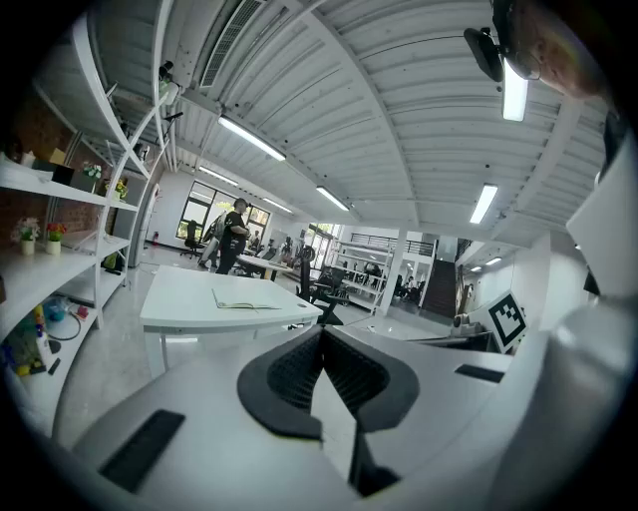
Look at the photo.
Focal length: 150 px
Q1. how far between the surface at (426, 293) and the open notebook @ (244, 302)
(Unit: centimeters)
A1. About 668.2cm, straight-line.

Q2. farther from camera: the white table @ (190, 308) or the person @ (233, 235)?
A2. the person

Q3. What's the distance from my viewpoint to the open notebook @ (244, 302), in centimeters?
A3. The depth is 63.0cm.

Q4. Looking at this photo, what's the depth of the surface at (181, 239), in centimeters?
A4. Close to 412.2cm.

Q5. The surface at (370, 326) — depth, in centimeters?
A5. Its depth is about 275.7cm.

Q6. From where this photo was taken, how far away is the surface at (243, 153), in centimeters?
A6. About 280.0cm.

